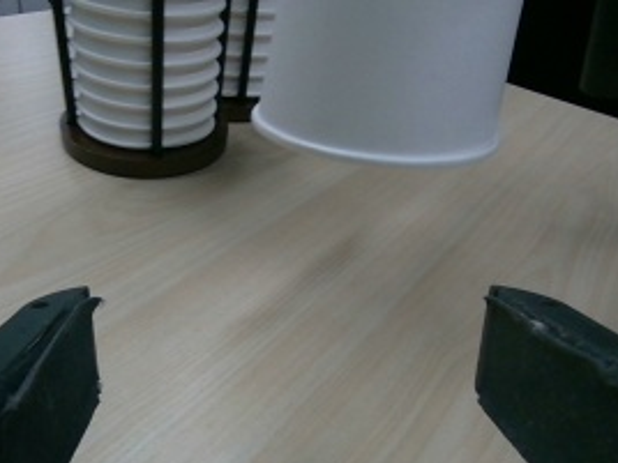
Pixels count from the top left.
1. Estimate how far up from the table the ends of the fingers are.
76 millimetres
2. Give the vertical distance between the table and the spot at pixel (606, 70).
95 millimetres
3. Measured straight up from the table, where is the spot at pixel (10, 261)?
0 millimetres
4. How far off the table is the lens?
156 millimetres
